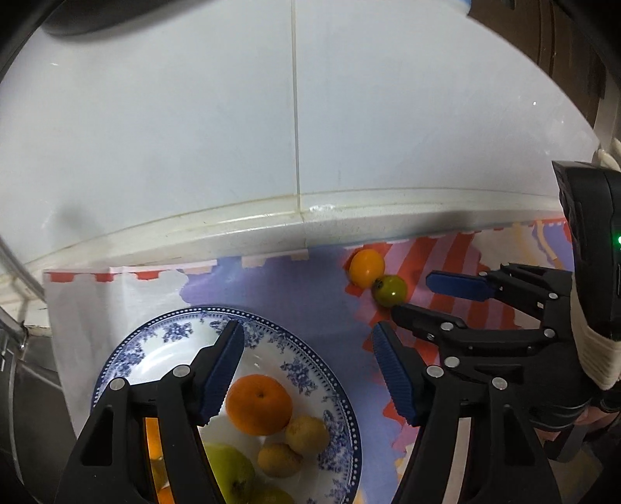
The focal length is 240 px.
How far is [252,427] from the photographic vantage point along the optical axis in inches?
4.46

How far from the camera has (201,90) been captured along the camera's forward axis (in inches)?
4.52

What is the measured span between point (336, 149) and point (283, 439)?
0.692 feet

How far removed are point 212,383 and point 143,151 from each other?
17.0 centimetres

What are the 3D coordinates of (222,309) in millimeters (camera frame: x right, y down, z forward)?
(-69, 38, 184)

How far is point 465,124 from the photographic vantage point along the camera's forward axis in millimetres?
157

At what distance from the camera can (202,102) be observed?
0.401 ft

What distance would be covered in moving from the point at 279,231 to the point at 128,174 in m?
0.145

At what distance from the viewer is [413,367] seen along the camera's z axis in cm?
7.6

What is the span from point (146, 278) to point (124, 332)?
5.7 centimetres

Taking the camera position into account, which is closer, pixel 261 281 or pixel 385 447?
pixel 385 447

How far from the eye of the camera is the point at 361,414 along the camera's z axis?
0.142m

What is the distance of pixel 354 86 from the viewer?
13.1 centimetres

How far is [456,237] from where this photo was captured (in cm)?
24.0

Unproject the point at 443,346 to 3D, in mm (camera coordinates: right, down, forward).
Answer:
(72, 44, 106)

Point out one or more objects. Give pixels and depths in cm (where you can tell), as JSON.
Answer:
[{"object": "green apple", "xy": [229, 473]}, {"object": "blue-patterned plate", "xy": [311, 372], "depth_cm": 15.3}]

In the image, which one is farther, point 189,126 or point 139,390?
point 189,126

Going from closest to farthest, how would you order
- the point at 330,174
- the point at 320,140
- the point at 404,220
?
the point at 320,140 → the point at 330,174 → the point at 404,220
